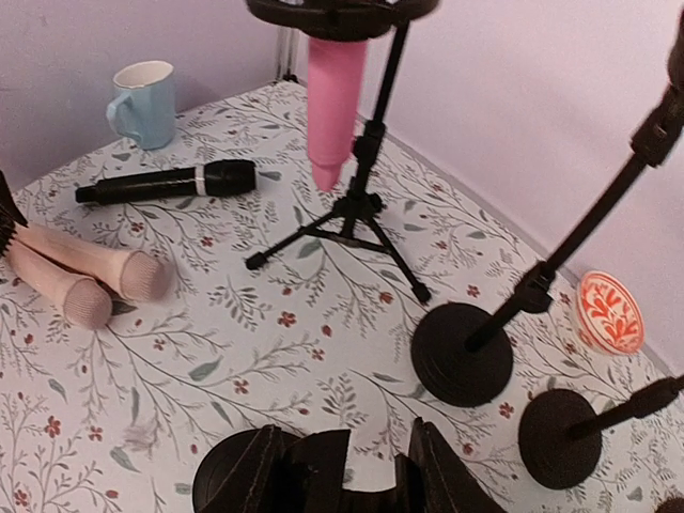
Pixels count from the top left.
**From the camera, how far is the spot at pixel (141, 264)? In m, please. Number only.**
0.298

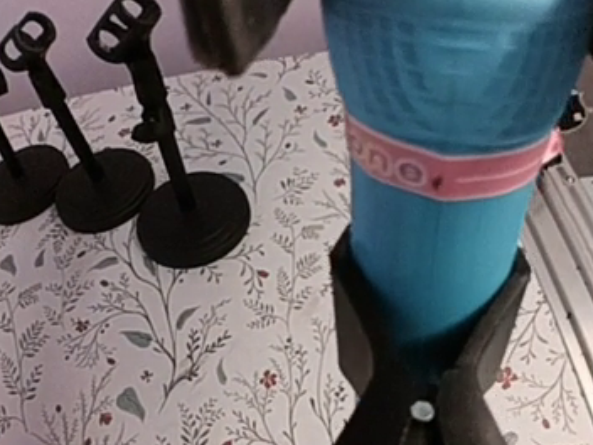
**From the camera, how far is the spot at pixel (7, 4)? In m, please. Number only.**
0.668

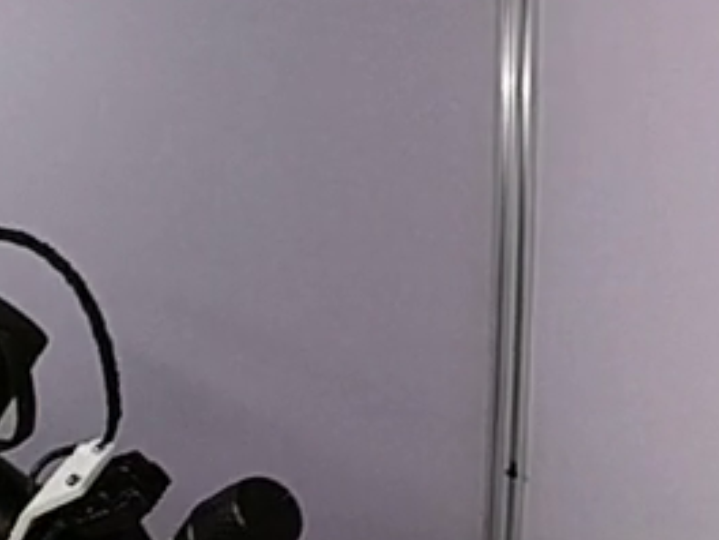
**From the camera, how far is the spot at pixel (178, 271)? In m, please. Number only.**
0.805

